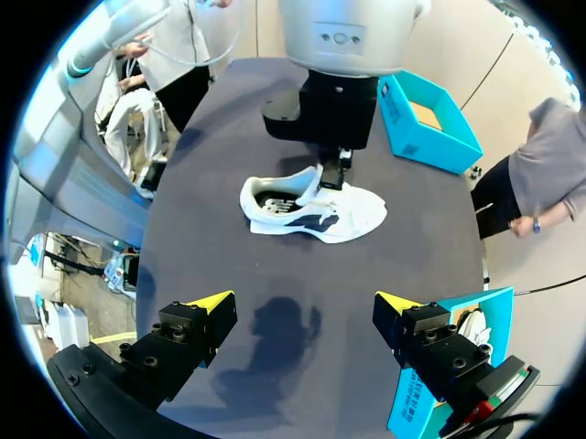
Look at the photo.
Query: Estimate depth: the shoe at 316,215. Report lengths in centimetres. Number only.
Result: 32.7
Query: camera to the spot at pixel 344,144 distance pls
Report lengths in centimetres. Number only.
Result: 17.3
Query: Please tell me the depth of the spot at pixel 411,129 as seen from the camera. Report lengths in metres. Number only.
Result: 0.390
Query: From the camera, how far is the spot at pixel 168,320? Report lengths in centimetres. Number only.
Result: 6.2
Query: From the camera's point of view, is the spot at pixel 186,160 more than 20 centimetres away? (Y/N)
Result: Y
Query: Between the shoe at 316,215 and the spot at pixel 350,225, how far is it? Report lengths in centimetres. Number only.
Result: 7.5
